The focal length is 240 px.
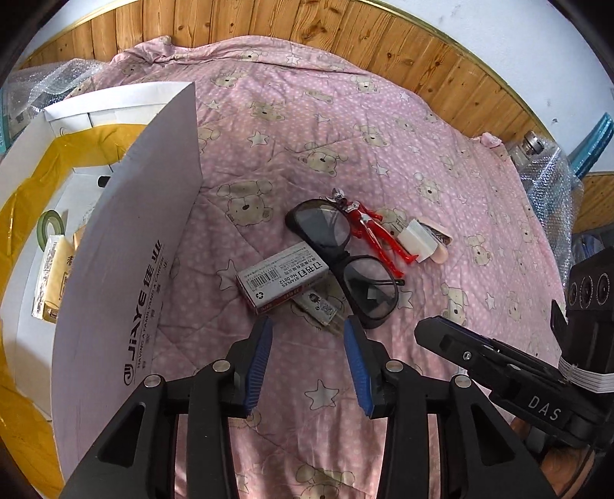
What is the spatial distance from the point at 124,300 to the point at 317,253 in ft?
0.520

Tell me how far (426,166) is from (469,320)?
264 mm

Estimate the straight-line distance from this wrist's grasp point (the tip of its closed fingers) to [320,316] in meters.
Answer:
0.069

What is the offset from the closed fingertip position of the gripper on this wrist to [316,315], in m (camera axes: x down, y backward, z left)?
(0.013, -0.068, -0.008)

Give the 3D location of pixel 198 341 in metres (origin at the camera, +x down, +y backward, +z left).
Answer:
(0.067, -0.171, 0.090)

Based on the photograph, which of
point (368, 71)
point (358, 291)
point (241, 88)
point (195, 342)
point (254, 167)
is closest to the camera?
point (195, 342)

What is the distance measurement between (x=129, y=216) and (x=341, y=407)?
8.34 inches

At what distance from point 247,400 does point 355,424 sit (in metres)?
0.155

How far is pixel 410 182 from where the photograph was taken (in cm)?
31.6

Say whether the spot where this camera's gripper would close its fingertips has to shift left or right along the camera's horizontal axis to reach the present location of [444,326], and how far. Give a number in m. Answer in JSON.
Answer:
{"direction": "right", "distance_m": 0.083}

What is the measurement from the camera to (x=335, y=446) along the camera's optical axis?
15.7 cm

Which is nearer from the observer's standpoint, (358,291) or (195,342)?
(195,342)

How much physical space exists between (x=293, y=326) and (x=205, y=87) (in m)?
0.406

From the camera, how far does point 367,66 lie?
0.388 meters

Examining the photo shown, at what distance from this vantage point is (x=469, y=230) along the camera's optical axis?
315mm

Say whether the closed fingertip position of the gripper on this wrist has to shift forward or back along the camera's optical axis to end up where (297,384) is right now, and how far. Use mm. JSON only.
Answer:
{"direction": "forward", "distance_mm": 45}

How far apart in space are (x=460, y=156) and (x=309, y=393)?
21.36 inches

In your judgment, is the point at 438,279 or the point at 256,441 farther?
the point at 438,279

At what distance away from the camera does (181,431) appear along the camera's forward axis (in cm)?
13.4

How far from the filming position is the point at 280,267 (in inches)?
7.59

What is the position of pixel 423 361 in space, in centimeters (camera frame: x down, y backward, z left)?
(10.6, -20.8, -12.2)

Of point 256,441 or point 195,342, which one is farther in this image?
point 195,342

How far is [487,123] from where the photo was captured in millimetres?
440

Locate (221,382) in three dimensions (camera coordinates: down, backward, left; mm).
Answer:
(42, -70, 30)

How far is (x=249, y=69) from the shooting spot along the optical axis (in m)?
0.340

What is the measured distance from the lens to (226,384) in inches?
2.80

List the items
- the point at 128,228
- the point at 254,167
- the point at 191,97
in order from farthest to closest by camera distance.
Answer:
the point at 254,167, the point at 191,97, the point at 128,228
